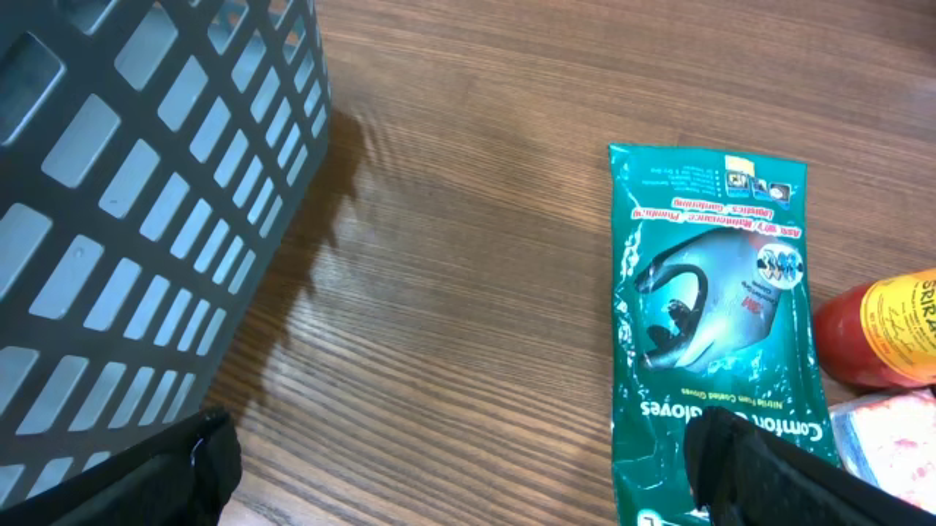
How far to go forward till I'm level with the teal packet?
roughly 181 mm
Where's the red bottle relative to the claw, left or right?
right
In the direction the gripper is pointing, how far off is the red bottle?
roughly 151 mm
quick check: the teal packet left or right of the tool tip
right
